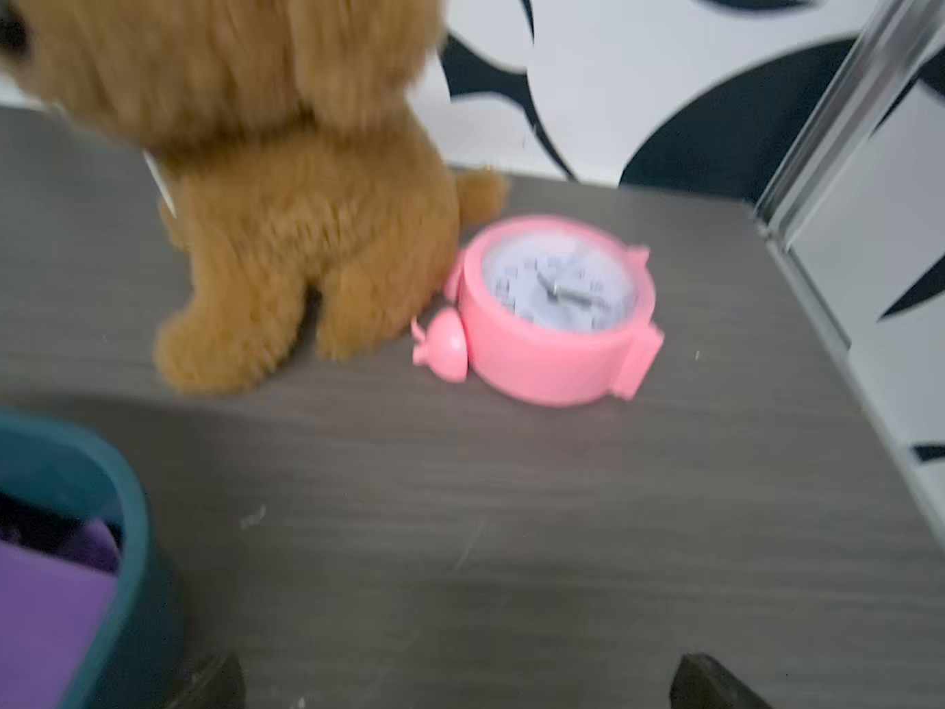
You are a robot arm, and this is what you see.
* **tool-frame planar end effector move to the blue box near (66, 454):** Left by 4.9in, up by 0.6in
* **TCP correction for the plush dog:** Left by 3.1in, up by 2.8in
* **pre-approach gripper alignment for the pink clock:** Right by 1.8in, up by 1.1in
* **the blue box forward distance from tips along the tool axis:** 2.2in
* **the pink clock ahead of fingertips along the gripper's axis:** 7.0in
